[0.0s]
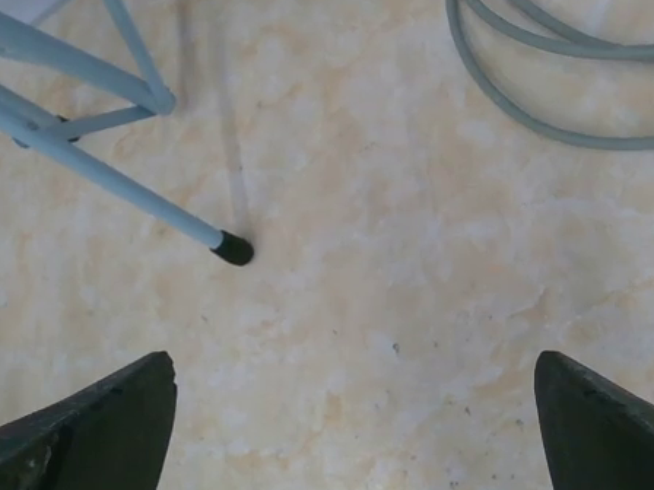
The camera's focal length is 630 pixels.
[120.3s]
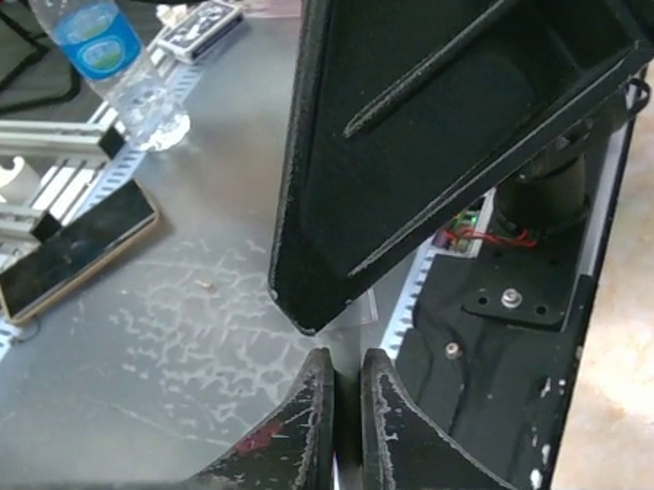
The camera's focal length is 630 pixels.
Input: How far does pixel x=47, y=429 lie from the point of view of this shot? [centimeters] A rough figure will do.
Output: 50 centimetres
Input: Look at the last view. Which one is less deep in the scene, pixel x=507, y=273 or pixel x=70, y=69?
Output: pixel x=507, y=273
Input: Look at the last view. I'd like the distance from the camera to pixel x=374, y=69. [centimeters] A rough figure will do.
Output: 12 centimetres
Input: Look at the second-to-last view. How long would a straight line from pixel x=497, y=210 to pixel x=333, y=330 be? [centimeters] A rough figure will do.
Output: 13 centimetres
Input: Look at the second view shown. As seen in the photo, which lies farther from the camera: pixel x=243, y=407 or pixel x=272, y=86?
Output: pixel x=272, y=86
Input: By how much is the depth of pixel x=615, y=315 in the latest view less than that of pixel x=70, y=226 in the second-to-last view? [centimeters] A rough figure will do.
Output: 17 centimetres
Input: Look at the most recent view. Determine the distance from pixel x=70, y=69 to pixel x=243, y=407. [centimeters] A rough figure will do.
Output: 271 centimetres
